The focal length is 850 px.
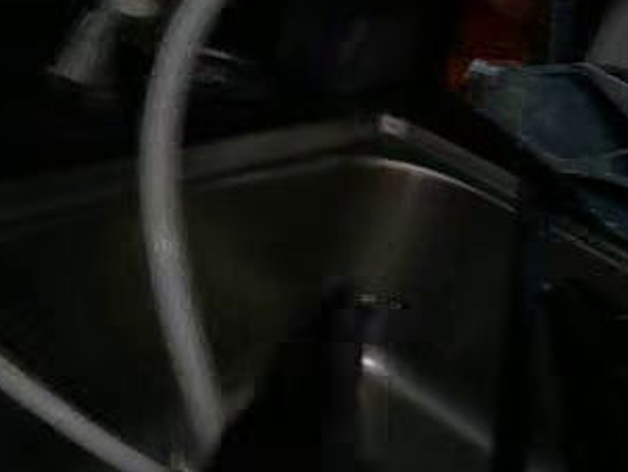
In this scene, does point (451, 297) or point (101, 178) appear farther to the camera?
point (451, 297)

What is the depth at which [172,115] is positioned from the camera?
14.27 inches

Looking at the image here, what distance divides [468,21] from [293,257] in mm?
249

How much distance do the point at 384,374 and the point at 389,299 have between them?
0.062 metres

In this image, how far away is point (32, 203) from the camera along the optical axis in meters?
0.451

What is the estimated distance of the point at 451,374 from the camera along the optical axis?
0.664 metres

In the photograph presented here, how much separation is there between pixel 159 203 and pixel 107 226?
14.2 cm

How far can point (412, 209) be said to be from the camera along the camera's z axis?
0.640m

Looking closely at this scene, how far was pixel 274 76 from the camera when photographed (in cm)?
64.5

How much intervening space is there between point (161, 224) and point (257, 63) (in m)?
0.325

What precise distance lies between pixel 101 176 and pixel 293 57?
0.746 feet

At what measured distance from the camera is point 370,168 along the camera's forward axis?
2.050 ft

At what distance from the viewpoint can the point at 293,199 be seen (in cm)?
58.9

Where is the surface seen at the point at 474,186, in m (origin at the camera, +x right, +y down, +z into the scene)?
(0.124, -0.038, 0.637)

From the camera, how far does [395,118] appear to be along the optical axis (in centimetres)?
68.3

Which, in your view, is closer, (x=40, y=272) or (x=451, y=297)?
(x=40, y=272)

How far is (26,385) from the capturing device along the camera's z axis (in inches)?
16.03

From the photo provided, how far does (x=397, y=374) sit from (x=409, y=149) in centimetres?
17.9

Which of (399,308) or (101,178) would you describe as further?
(399,308)

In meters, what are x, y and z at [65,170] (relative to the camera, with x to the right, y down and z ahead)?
(-0.133, -0.037, 0.471)

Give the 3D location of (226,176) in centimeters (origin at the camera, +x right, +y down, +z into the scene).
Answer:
(-5.4, -3.9, 54.1)
